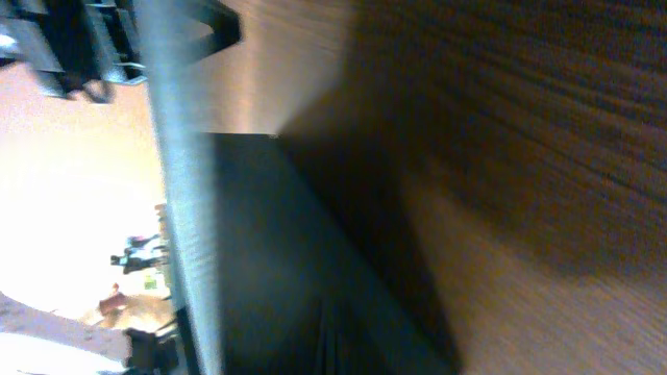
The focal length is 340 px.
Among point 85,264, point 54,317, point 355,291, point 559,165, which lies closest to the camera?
point 559,165

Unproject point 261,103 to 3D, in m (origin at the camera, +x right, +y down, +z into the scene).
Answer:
(-0.058, -0.069, 0.281)

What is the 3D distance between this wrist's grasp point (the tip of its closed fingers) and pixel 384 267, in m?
0.07

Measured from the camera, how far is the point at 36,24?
16.7cm

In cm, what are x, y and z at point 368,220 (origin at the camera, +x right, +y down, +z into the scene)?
(1.9, 1.7, 16.9)

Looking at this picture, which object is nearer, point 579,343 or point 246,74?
point 579,343

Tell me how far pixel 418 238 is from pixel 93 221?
6.736 ft

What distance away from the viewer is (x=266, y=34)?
0.26 m

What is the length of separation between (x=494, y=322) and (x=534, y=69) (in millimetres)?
81

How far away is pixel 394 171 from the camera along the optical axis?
0.15 metres

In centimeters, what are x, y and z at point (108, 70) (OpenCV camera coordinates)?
(-13.4, -7.0, 20.2)

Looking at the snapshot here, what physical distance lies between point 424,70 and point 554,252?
76 millimetres

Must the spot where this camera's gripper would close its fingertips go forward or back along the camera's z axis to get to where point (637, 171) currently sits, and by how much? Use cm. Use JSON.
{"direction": "back", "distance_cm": 1.7}

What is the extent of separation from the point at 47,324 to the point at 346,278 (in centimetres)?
45.1

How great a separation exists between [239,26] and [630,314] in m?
0.20

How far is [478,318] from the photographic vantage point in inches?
4.66

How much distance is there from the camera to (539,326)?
0.10m

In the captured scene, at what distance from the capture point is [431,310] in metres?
0.14

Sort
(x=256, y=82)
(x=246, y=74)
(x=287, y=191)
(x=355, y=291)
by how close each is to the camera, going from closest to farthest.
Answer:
(x=355, y=291), (x=287, y=191), (x=256, y=82), (x=246, y=74)

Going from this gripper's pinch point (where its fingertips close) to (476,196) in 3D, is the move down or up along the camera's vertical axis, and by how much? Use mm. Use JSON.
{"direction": "up", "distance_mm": 31}

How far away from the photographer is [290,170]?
0.23m

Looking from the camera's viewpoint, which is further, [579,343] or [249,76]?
[249,76]

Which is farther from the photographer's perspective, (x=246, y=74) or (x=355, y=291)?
(x=246, y=74)

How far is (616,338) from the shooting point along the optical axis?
84mm

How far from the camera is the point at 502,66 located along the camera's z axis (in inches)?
4.01

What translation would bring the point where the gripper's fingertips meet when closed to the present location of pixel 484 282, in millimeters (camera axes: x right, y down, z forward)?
(53, -2, 21)
